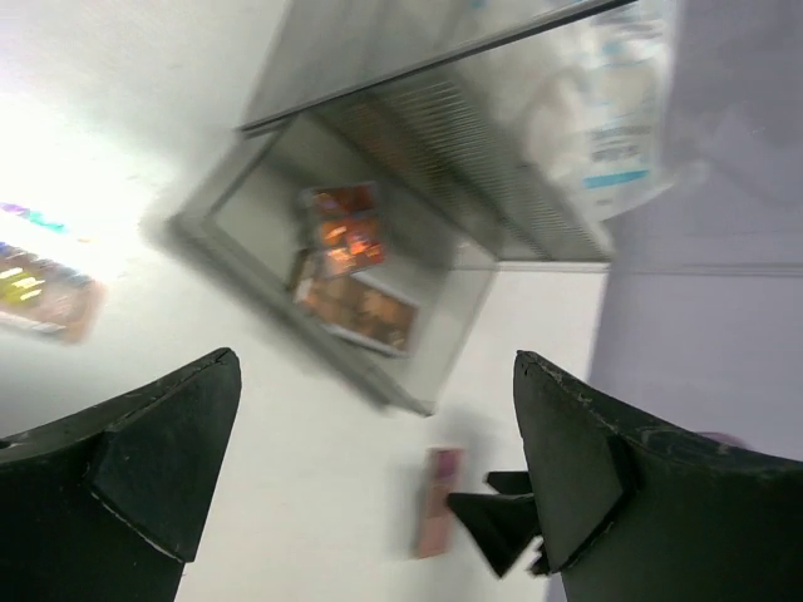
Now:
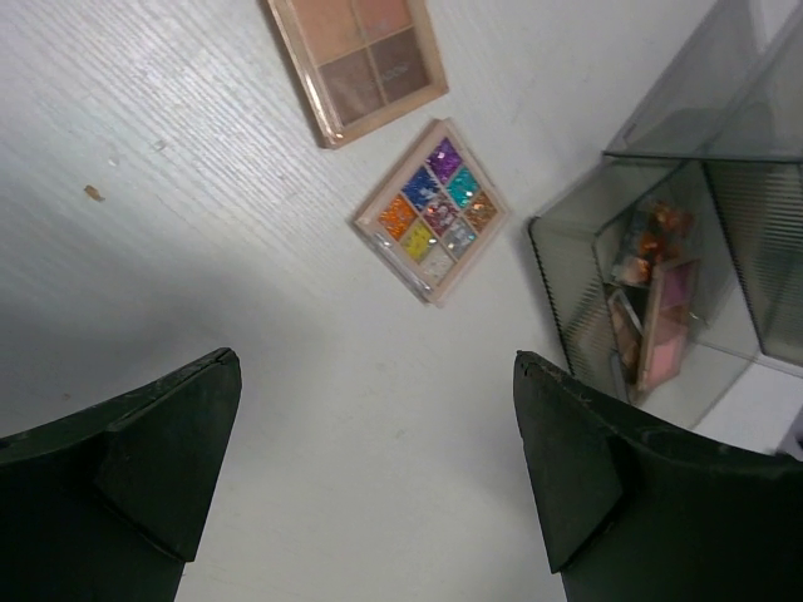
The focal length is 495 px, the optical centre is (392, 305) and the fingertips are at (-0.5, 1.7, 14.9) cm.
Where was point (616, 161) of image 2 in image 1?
[254, 132]
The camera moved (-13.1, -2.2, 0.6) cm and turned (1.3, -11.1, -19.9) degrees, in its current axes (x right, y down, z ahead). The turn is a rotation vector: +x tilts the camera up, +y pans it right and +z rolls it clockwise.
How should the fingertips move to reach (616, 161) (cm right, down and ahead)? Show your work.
In image 1: (254, 132)
Lens distortion: small
Without the rotation = (254, 132) rotated by (-1.3, 11.1, 19.9) degrees = (414, 129)
Disparity in x = 414 − 616 = -202 px
Pixels from centre = 414 − 392 = 22 px
Depth = (focal length × move right − pixels from centre × move ahead) / disparity = (495 × (-13.1) − 22 × 0.6) / (-202) = (-6484.5 − 13.2) / (-202) = -6497.7 / (-202) = 32.2 cm
Right of the camera ≈ 14.7 cm
Down from the camera ≈ -9.5 cm
Offset = (right, down, depth) − fingertips = (14.7, -9.5, 32.2) − (-0.5, 1.7, 14.9) = (15.2, -11.2, 17.3) cm
Between the fingers? no
